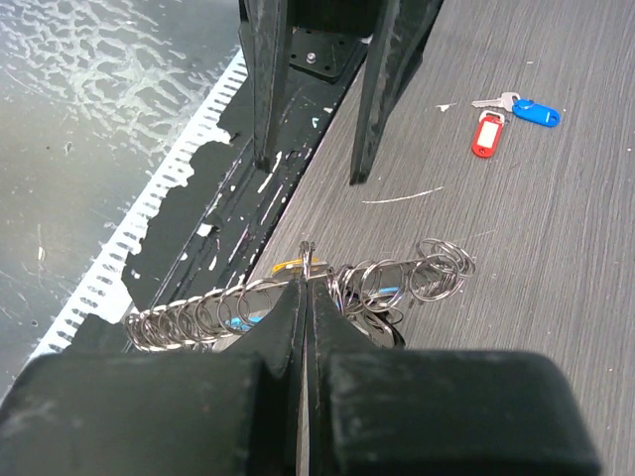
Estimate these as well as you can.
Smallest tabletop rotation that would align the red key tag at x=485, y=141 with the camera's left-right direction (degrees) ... 65
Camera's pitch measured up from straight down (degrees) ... 21
